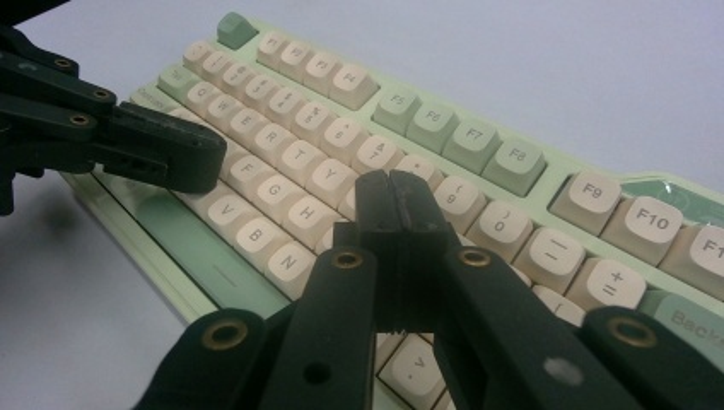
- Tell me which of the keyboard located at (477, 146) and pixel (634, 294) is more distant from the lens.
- the keyboard located at (477, 146)
